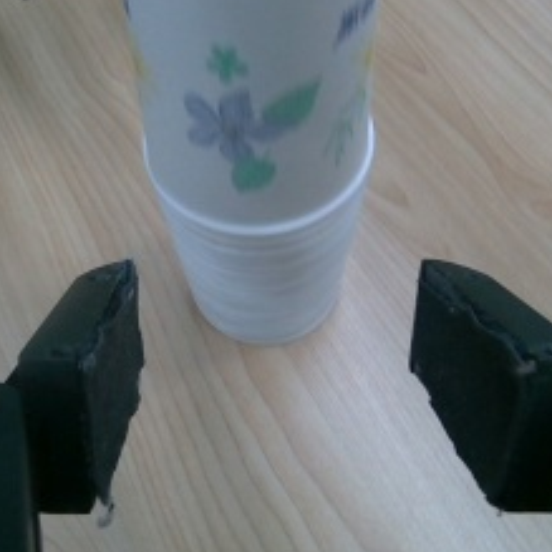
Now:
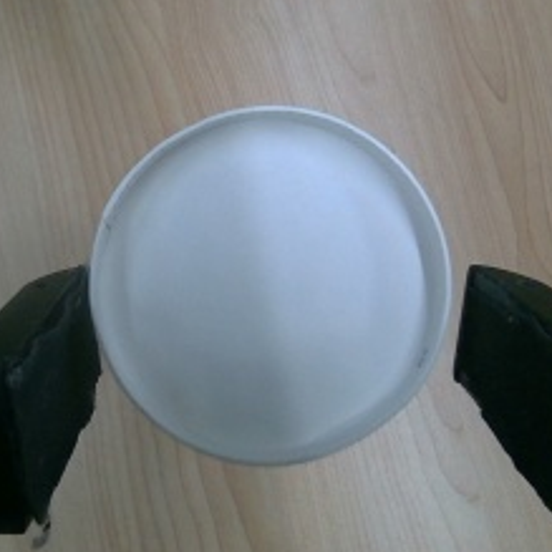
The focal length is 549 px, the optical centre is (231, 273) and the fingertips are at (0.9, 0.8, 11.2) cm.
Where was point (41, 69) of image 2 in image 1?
[33, 150]
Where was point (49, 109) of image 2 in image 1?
[45, 178]
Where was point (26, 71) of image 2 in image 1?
[20, 155]
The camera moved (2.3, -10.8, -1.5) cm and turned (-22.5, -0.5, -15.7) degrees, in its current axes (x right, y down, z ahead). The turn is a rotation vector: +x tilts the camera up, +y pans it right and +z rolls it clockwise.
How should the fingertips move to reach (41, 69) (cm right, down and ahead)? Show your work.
Same point in image 1: (33, 150)
Lens distortion: small
Without the rotation = (33, 150) rotated by (22.5, 0.5, 15.7) degrees = (79, -175)
Parallax in y = -175 - 69 = -244 px
Pixels from centre = -175 - 273 = -448 px
Depth = (focal length * move down - pixels from centre * move ahead) / parallax = (549 * (-10.8) - (-448) * (-1.5)) / (-244) = (-5929.2 - 672) / (-244) = -6601.2 / (-244) = 27.1 cm
Right of the camera = (x - centre x) * depth / focal length = (41 - 231) * 27.1 / 549 = -9.4 cm
Down from the camera = (y - centre y) * depth / focal length = (69 - 273) * 27.1 / 549 = -10.1 cm
Offset = (right, down, depth) - fingertips = (-9.4, -10.1, 27.1) - (0.9, 0.8, 11.2) = (-10.3, -10.9, 15.9) cm
Is that point where the fingertips would close? no
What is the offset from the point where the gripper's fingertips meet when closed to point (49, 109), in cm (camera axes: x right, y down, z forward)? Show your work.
Same point in image 1: (45, 178)
Lens distortion: small
Without the rotation = (45, 178) rotated by (22.5, 0.5, 15.7) degrees = (88, -131)
Parallax in y = -131 - 109 = -240 px
Pixels from centre = -131 - 273 = -404 px
Depth = (focal length * move down - pixels from centre * move ahead) / parallax = (549 * (-10.8) - (-404) * (-1.5)) / (-240) = (-5929.2 - 606) / (-240) = -6535.2 / (-240) = 27.2 cm
Right of the camera = (x - centre x) * depth / focal length = (49 - 231) * 27.2 / 549 = -9.0 cm
Down from the camera = (y - centre y) * depth / focal length = (109 - 273) * 27.2 / 549 = -8.1 cm
Offset = (right, down, depth) - fingertips = (-9.0, -8.1, 27.2) - (0.9, 0.8, 11.2) = (-9.9, -8.9, 16.0) cm
Is that point where the fingertips would close? no
